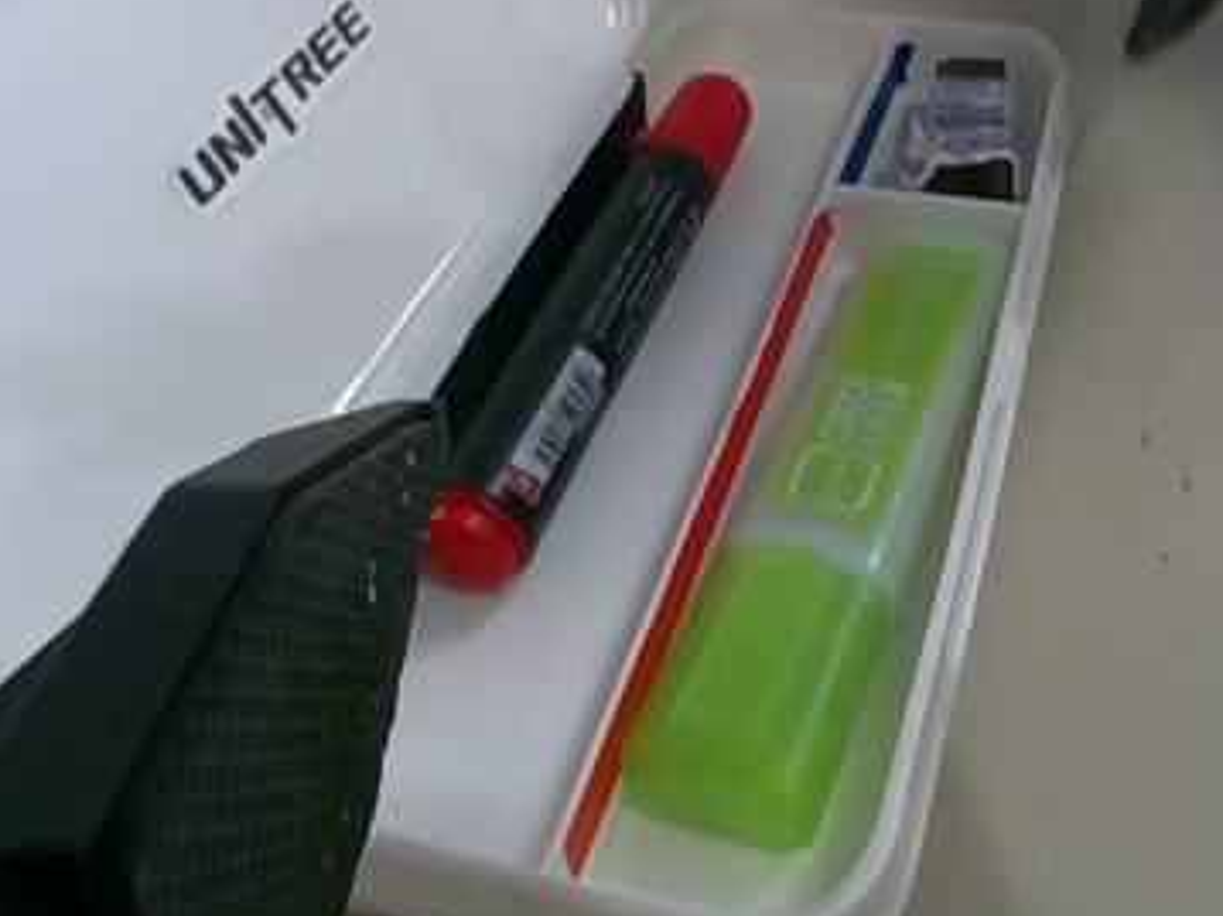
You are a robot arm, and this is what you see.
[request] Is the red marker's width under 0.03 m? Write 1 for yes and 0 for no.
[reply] 1
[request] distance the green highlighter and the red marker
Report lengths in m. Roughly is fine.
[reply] around 0.06 m
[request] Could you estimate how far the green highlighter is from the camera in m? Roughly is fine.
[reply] around 0.19 m
